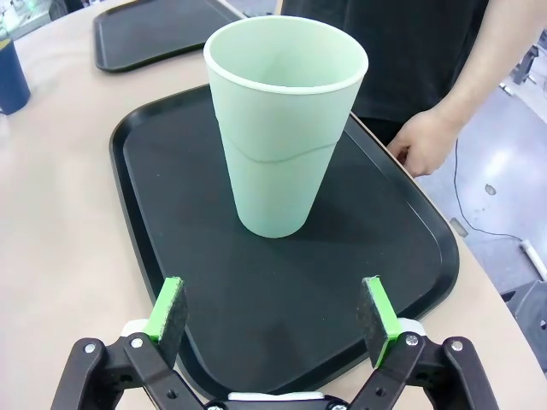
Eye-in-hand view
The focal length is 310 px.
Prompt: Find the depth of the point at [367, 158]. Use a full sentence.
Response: From the viewpoint of this photo, the point at [367, 158] is 326 millimeters away.

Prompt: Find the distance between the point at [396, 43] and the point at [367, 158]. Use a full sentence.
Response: In the real scene, the point at [396, 43] and the point at [367, 158] are separated by 153 millimeters, point to point.

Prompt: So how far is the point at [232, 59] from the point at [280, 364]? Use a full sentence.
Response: The vector from the point at [232, 59] to the point at [280, 364] has a length of 216 millimeters.

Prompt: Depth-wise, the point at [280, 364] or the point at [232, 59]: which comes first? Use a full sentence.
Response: Between the point at [232, 59] and the point at [280, 364], the nearer to the camera turns out to be the point at [232, 59].

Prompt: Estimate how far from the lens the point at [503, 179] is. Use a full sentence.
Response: The distance between the camera and the point at [503, 179] comes out to 1314 millimeters.

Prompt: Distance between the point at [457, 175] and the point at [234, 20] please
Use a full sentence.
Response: A straight line from the point at [457, 175] to the point at [234, 20] would be 1254 millimeters long.

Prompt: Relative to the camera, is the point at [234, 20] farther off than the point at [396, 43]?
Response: yes

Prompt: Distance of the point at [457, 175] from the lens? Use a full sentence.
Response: Measured from the camera, the point at [457, 175] is 1296 millimeters away.

